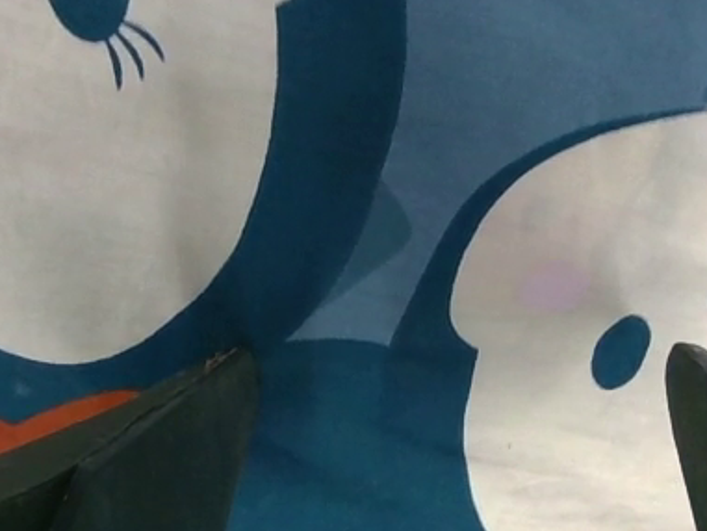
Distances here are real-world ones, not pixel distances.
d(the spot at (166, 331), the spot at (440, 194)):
5.9 cm
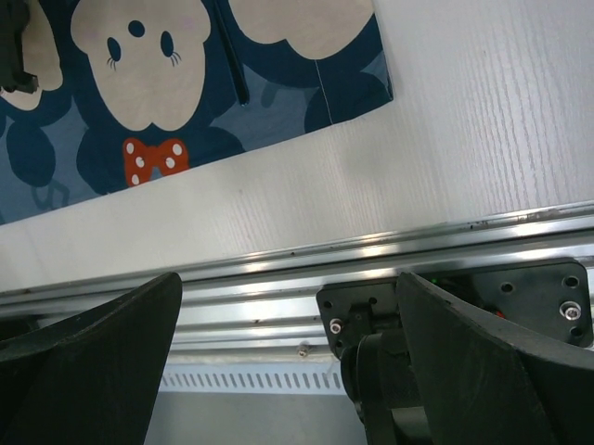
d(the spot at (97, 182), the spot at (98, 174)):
0.8 cm
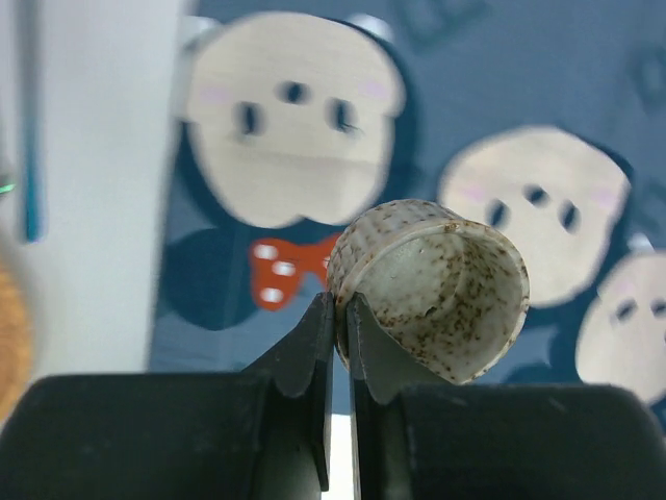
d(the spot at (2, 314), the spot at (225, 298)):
12.6 cm
